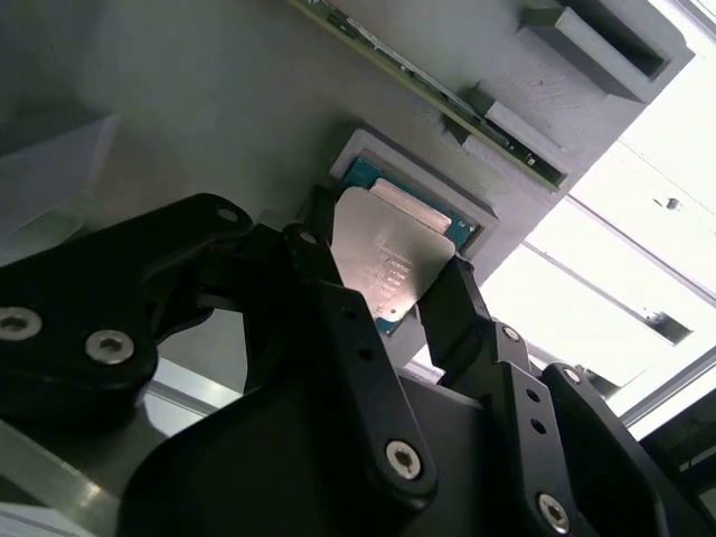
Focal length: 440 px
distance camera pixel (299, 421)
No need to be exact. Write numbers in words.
Seven centimetres

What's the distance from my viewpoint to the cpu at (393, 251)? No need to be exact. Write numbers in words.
Fourteen centimetres

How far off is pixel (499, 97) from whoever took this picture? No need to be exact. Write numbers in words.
Fourteen centimetres

